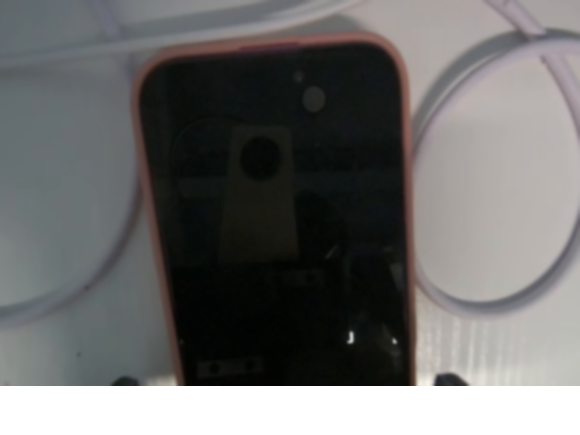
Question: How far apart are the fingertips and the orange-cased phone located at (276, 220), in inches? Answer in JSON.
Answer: {"estimate_in": 1.8}

